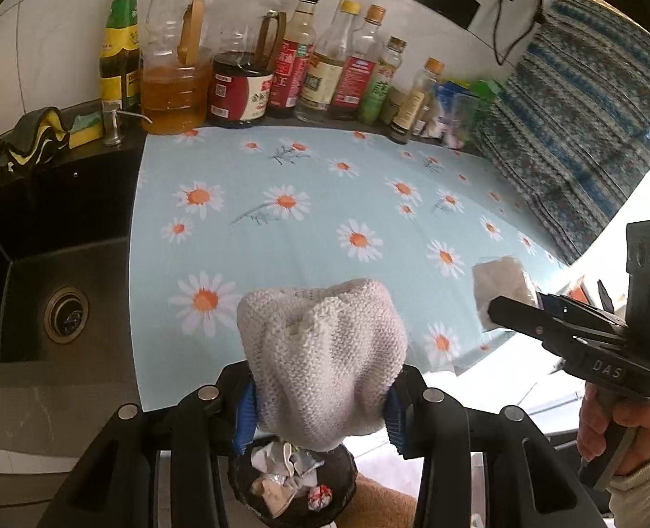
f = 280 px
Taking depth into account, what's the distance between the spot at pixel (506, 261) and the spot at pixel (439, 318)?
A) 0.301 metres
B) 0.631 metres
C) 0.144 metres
C
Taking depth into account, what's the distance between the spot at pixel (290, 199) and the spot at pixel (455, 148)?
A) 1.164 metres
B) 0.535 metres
B
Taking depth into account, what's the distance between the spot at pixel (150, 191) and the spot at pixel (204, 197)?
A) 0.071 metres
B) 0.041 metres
A
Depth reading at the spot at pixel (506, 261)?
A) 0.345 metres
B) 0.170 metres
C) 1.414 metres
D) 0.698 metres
B
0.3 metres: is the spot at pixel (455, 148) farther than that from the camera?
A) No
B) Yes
B
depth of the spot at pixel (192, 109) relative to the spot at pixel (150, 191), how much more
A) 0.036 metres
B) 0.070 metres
B
